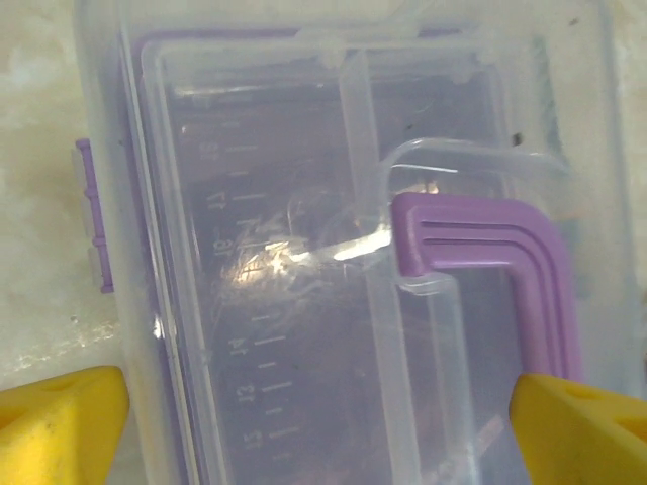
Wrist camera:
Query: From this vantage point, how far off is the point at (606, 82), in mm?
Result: 273mm.
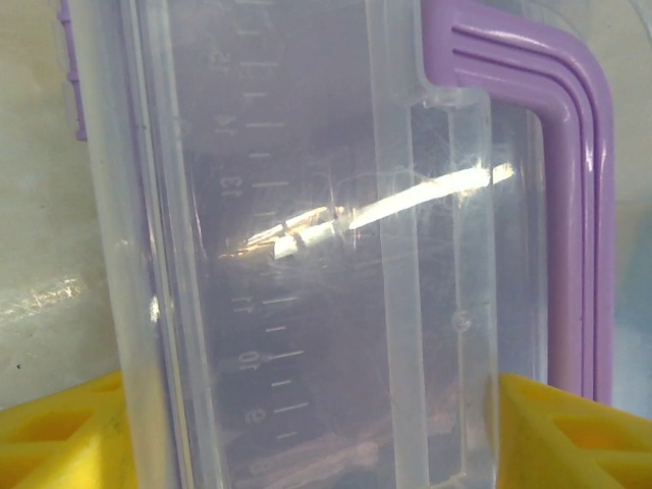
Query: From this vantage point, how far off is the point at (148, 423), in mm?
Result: 88mm.
